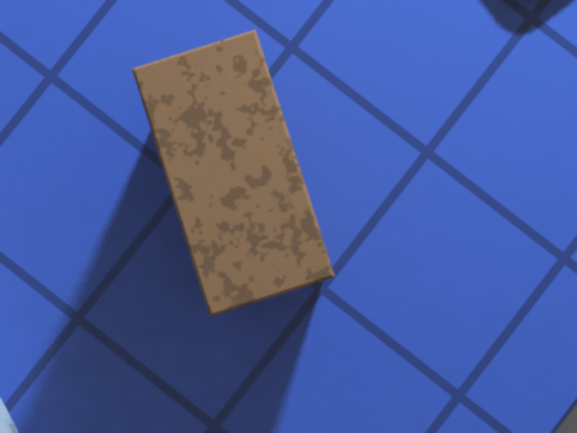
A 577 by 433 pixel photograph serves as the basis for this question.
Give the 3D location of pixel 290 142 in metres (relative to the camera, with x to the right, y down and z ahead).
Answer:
(0.001, -0.019, 0.232)

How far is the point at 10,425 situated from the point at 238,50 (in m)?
0.143

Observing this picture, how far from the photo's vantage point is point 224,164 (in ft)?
0.759

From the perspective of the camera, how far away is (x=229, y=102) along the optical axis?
0.761ft

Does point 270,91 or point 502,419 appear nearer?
point 270,91

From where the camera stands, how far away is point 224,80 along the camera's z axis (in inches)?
9.14

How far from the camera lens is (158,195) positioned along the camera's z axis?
288mm

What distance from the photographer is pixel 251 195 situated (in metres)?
0.231

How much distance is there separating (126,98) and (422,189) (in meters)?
0.102

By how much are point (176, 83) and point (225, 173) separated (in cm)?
2.7

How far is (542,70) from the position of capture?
0.951ft

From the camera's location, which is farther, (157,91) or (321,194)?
(321,194)

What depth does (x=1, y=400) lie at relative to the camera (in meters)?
0.285

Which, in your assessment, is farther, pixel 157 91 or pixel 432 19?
pixel 432 19

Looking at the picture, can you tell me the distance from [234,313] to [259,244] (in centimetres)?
6.2

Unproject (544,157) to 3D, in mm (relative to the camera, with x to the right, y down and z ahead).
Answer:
(84, -19, 289)

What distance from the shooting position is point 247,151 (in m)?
0.231

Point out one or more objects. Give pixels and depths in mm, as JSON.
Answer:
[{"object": "box", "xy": [233, 173], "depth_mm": 231}]
